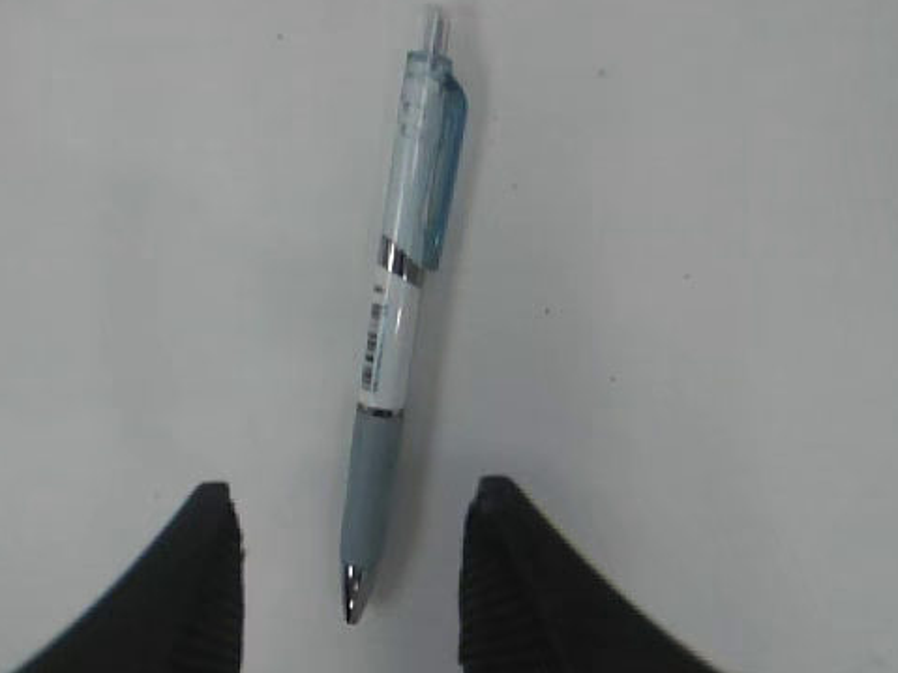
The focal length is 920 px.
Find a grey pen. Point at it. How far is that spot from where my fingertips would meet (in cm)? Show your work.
Where the fingertips would meet: at (347, 506), depth ≈ 12.1 cm
Grey pen: at (430, 132), depth ≈ 21.3 cm
Forward = object depth - fingertip depth = 21.3 - 12.1 = 9.2 cm
Right of the fingertips ≈ 1.8 cm
Down from the fingertips ≈ -6.7 cm
Straight-line distance = √(forward² + right² + down²) = √(9.2² + 1.8² + (-6.7)²) = 11.5 cm
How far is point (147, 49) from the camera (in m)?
0.227
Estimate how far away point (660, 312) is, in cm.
22.1
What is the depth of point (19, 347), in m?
0.240
